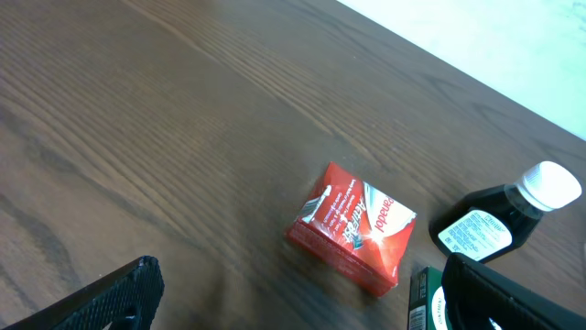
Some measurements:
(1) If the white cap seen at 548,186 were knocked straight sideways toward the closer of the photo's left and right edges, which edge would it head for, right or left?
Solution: Right.
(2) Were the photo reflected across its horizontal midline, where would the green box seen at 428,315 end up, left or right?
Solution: Right.
